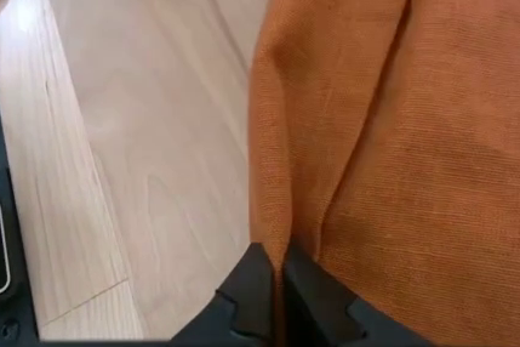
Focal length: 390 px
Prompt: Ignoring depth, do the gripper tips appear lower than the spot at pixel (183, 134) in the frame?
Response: Yes.

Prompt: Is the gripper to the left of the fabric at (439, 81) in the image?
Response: Yes.

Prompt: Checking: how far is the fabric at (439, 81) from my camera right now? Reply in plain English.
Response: 10.2 cm, roughly.

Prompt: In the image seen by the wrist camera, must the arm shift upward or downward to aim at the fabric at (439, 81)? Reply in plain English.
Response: Nudge it up.

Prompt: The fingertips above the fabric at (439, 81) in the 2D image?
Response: No.

